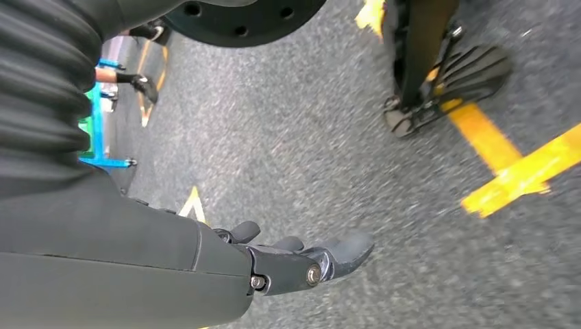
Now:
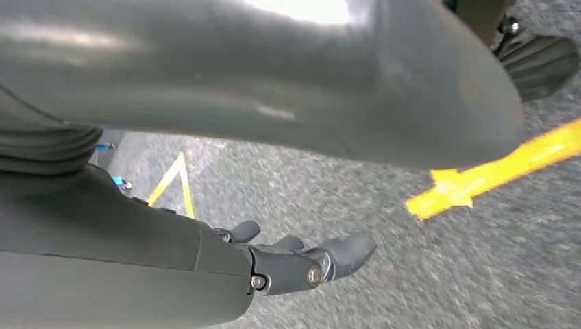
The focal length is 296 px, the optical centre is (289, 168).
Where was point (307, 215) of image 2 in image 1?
[341, 232]
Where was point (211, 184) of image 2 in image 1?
[228, 214]
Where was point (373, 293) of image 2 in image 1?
[438, 313]
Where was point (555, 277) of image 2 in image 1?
out of view
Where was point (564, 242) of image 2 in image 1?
out of view
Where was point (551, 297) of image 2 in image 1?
out of view
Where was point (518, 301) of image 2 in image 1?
out of view
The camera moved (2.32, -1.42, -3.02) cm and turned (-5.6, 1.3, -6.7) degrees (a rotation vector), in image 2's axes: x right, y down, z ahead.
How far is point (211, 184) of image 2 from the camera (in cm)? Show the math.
In image 1: (228, 214)
Lens distortion: small
Without the rotation = (228, 214) rotated by (5.6, -1.3, 6.7) degrees = (218, 177)
Shift in x = 218 − 211 = 7 px, too small to triangulate
Estimated depth ≈ 59.4 cm
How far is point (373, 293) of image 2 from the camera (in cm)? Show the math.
In image 1: (438, 313)
Lens distortion: small
Without the rotation = (438, 313) rotated by (5.6, -1.3, 6.7) degrees = (408, 292)
Shift in x = 408 − 373 = 35 px
Pixels from centre = 408 − 289 = 119 px
Depth = (focal length × move right − pixels from centre × move ahead) ÷ shift = (296 × 2.32 − 119 × (-3.02)) ÷ 35 = (686.72 − (-359.38)) ÷ 35 = 1046.1 ÷ 35 = 29.9 cm
